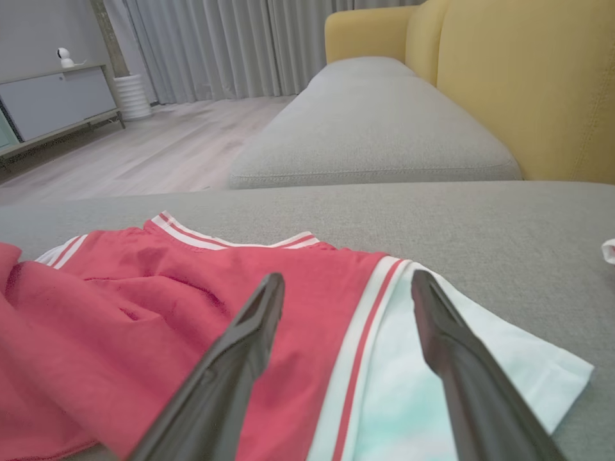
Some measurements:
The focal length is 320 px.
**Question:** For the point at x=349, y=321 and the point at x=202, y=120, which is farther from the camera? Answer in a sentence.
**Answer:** It's the point at x=202, y=120.

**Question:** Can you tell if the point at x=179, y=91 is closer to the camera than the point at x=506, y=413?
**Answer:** no

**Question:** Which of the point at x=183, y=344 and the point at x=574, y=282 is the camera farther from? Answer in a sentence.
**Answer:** The more distant is the point at x=574, y=282.

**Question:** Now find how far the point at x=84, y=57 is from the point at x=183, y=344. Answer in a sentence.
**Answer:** That's roughly 344.6 cm.

